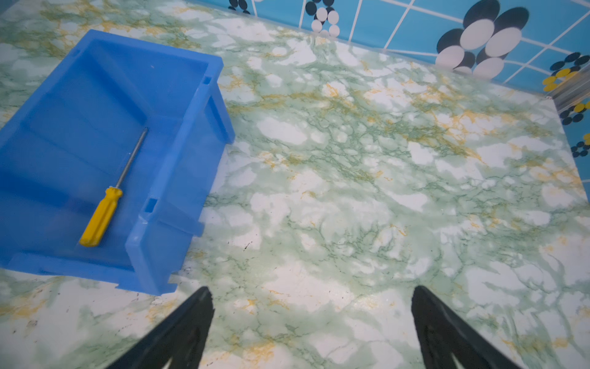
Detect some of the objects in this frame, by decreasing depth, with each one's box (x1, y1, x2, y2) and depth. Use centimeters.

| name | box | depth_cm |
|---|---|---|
| yellow screwdriver | [79, 128, 148, 247] | 24.0 |
| blue plastic bin | [0, 30, 234, 295] | 22.5 |

